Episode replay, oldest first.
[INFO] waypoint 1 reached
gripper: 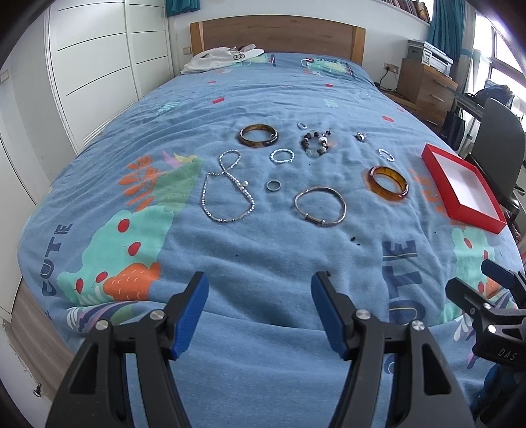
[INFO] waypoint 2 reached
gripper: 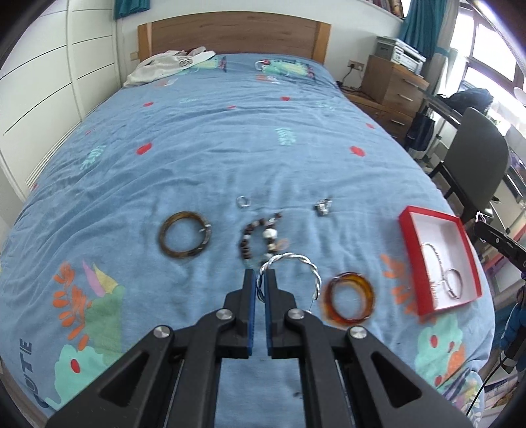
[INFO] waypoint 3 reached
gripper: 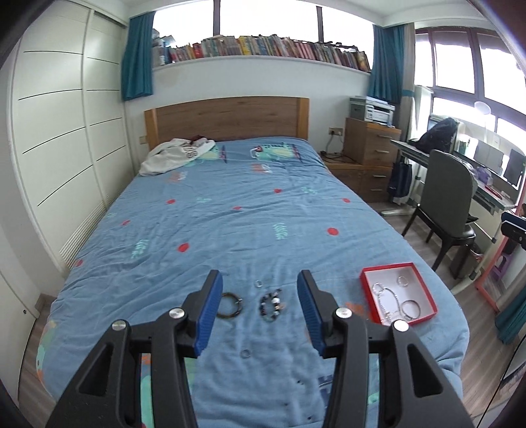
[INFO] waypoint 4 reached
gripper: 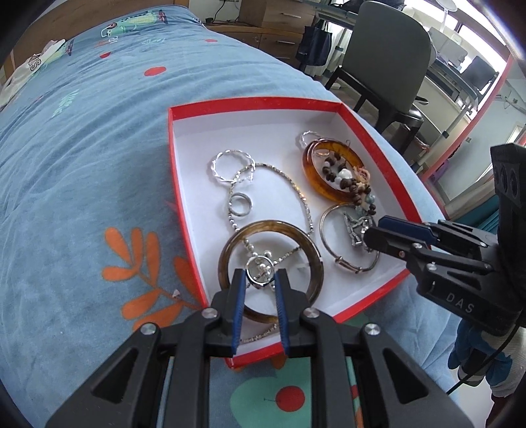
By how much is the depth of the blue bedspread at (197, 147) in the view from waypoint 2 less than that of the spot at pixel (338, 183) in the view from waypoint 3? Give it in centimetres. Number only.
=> 77
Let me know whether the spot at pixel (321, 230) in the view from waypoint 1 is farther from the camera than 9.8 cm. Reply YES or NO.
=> YES
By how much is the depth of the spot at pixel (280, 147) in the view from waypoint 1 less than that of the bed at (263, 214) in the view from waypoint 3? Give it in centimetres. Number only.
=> 50
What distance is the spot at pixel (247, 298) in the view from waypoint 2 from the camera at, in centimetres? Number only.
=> 9
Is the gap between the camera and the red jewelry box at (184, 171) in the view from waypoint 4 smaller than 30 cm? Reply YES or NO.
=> YES
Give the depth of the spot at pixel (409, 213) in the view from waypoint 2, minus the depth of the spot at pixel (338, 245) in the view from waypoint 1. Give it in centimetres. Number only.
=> 8
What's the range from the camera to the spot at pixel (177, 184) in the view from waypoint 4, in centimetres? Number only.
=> 12
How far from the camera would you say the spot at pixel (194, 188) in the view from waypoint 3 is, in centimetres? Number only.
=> 107
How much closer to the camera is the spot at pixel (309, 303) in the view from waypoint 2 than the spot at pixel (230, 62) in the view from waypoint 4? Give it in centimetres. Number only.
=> 6
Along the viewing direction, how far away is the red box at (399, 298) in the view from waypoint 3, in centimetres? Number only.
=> 46
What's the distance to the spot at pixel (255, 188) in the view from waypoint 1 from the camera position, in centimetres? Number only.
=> 28
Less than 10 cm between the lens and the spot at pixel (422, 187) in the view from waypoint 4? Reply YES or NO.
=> NO
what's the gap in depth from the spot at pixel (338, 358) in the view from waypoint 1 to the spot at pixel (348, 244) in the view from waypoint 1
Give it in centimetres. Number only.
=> 7
